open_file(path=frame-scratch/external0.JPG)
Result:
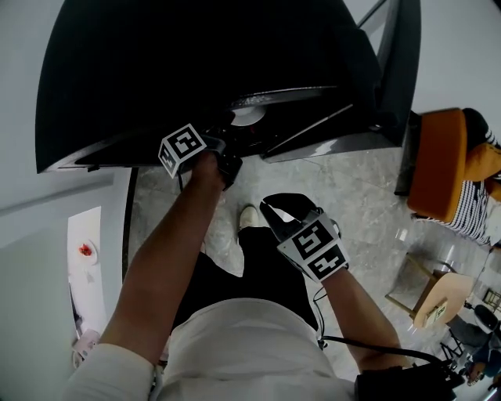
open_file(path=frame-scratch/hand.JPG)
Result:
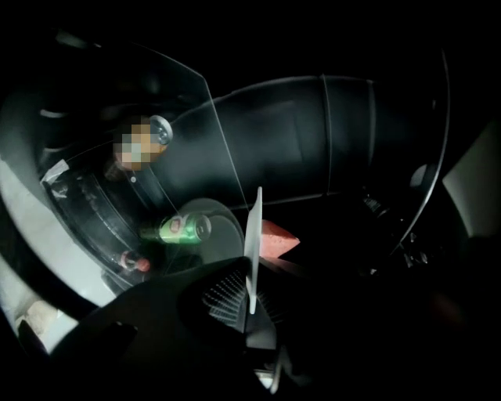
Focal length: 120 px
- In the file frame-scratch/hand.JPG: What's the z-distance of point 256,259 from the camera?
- 9.8 centimetres
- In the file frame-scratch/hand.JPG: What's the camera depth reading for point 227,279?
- 8.3 centimetres
